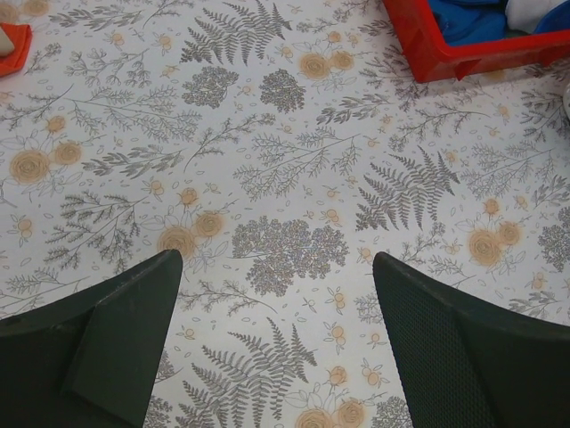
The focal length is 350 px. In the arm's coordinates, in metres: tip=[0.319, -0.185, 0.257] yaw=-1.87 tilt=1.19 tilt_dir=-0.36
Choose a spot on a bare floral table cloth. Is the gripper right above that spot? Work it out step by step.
Bare floral table cloth: at (285, 178)
Spot straight below the gripper: (241, 299)
Offset right in the image ≈ 0.046 m
Offset up in the image ≈ 0.140 m
Image right, in the arm's axes = (cos(yaw), sin(yaw)) = (cos(-1.87), sin(-1.87)) = (-0.295, -0.956)
Image up, in the arm's axes = (-sin(yaw), cos(yaw)) = (0.956, -0.295)
Move = offset right × image right + offset up × image up = 0.046 × (-0.295, -0.956) + 0.140 × (0.956, -0.295) = (0.120, -0.085) m
Goal = tip + move = (0.319, -0.185) + (0.120, -0.085) = (0.439, -0.270) m
Length of the move = √(0.120² + (-0.085)²) = 0.147 m
Lined up (within 0.02 m)? 0.147 ≥ 0.02, so no
